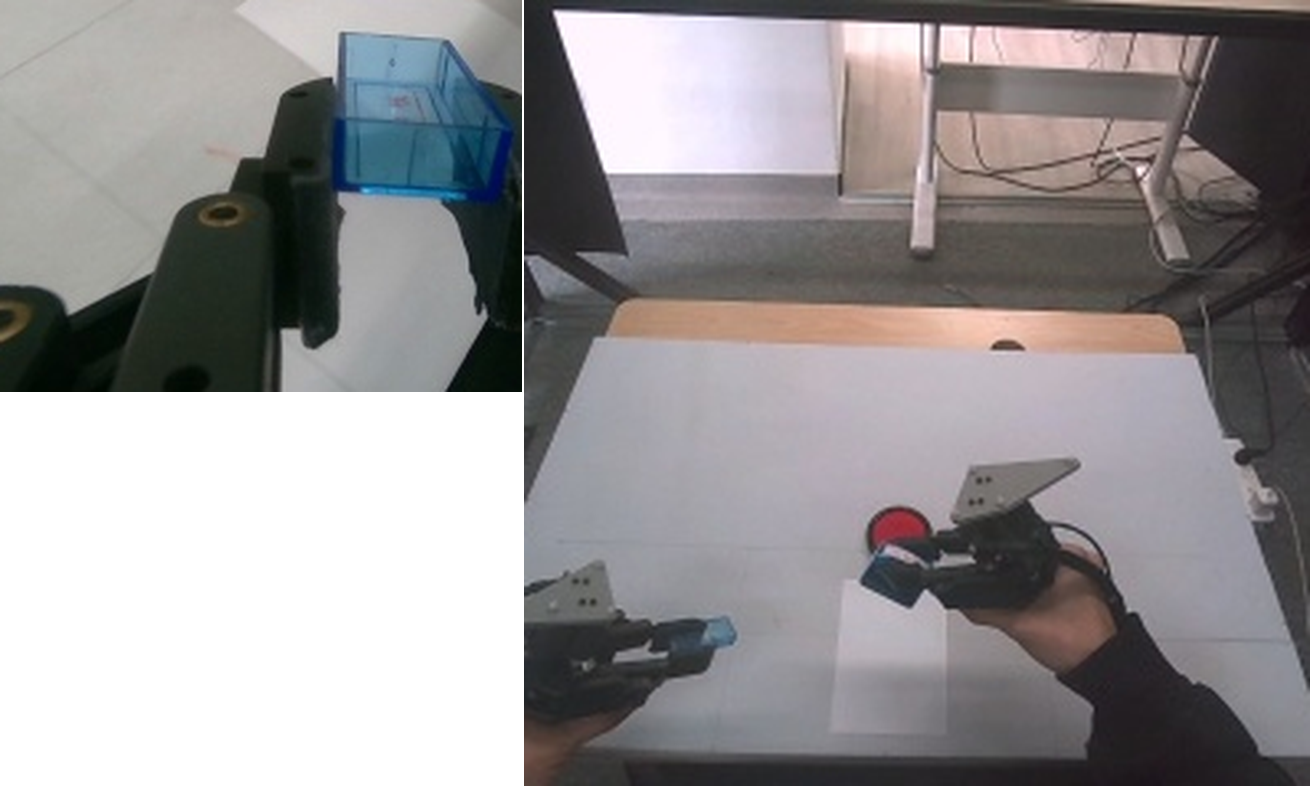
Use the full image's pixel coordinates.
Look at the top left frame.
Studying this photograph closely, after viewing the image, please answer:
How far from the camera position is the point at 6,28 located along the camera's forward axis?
249mm

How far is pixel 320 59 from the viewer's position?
26.1 centimetres

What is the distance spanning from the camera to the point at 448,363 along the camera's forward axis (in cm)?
19.8

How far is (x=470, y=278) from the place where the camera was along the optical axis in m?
0.215

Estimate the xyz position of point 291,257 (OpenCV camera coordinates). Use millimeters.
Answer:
(5, 9, 85)

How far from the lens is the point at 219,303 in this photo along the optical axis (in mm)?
63

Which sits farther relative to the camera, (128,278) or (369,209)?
(369,209)

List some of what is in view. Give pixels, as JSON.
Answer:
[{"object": "clear blue cap", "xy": [419, 118]}]

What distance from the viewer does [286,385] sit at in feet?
0.621

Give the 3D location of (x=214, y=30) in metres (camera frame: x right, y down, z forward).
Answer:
(-0.020, -0.073, 0.262)

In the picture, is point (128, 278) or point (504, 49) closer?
point (128, 278)

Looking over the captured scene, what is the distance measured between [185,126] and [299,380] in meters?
0.107

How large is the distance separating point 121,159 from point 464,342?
5.63 inches

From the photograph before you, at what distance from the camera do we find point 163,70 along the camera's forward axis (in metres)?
0.248

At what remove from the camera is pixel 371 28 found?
27.5 cm

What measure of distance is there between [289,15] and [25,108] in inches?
4.72

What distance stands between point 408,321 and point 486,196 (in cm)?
12.7

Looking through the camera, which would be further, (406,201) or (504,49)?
(504,49)
